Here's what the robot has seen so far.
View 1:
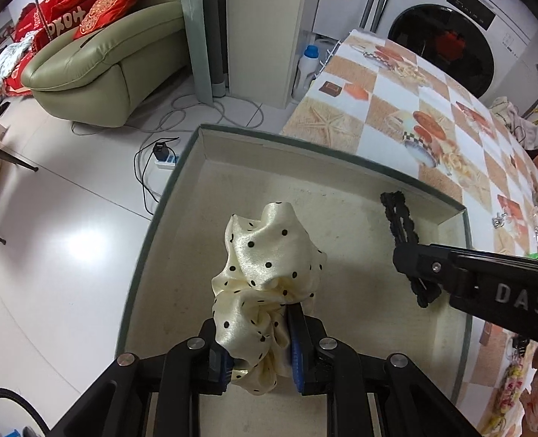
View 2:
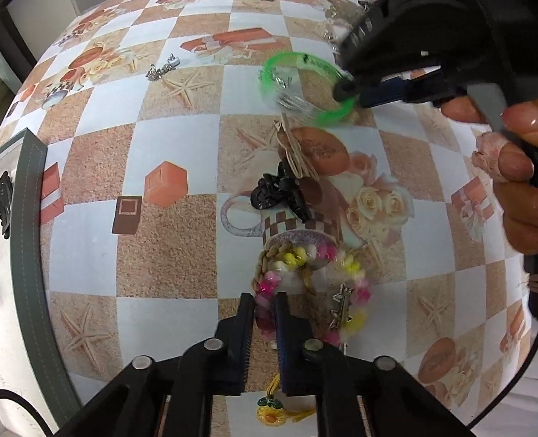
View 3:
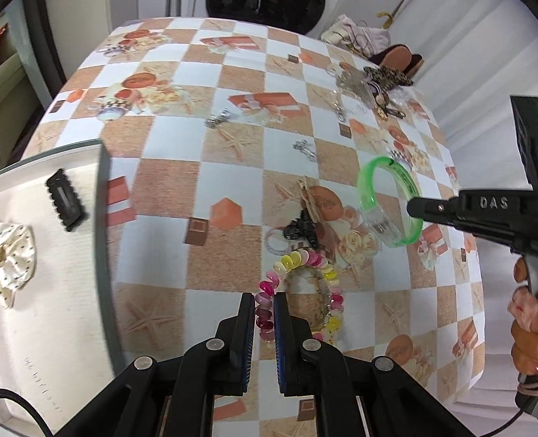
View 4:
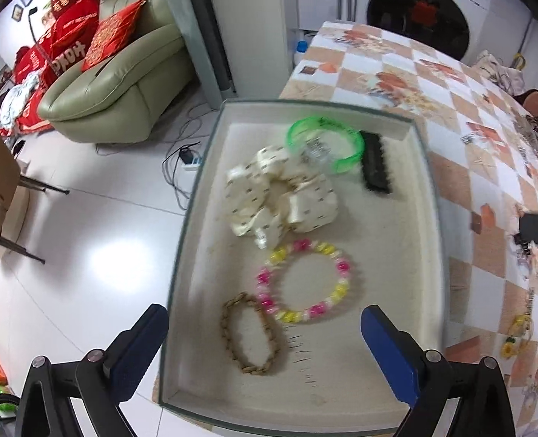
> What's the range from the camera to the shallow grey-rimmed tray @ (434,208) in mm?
168
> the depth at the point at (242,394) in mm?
145
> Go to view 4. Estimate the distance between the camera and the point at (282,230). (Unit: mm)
178
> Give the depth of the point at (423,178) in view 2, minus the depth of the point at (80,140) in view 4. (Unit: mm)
-751
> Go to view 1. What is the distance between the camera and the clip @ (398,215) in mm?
143
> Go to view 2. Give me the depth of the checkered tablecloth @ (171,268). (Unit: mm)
127
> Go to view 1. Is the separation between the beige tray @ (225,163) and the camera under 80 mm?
no
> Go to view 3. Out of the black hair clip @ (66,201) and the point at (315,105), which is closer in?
black hair clip @ (66,201)
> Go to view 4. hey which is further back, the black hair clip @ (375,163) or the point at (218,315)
black hair clip @ (375,163)
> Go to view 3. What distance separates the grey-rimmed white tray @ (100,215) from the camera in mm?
167
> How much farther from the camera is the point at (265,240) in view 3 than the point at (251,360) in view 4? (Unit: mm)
65
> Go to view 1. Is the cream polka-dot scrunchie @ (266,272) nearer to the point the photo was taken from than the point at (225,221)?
yes
